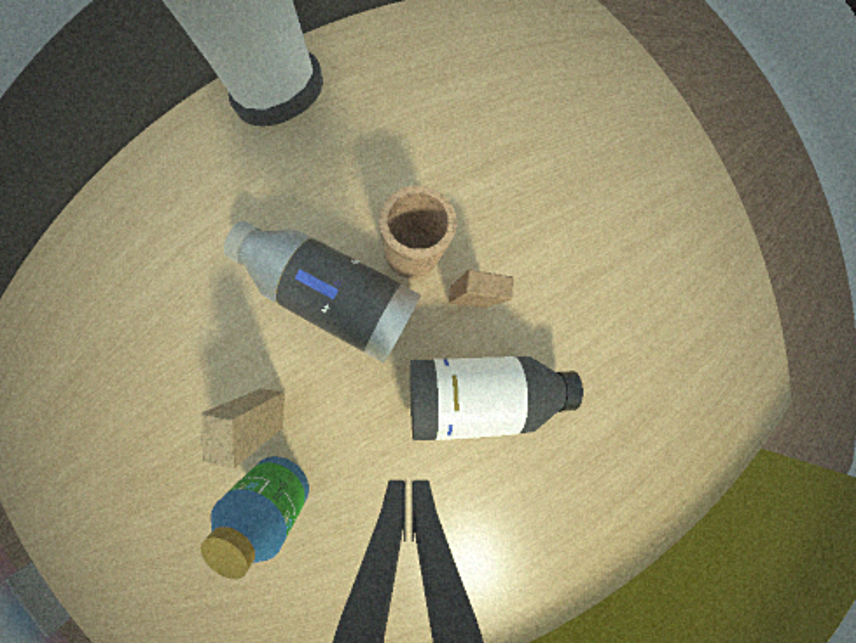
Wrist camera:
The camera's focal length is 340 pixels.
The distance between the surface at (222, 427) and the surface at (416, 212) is 174 millimeters.
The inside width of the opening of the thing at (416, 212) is 33 millimeters.
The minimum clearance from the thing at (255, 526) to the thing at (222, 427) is 26 millimeters.
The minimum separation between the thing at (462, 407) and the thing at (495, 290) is 36 millimeters.
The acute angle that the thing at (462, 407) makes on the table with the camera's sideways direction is 1°.
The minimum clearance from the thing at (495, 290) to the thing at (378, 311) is 23 millimeters.
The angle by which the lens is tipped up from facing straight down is 6°.
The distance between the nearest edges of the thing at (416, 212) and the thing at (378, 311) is 8 millimeters.
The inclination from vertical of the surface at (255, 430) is 0°.
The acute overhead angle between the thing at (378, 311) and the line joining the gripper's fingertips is 28°.
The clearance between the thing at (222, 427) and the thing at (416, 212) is 125 millimeters.
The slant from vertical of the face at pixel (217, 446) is 90°.
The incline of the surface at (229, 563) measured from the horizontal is 0°.
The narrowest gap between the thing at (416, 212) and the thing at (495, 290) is 18 millimeters.
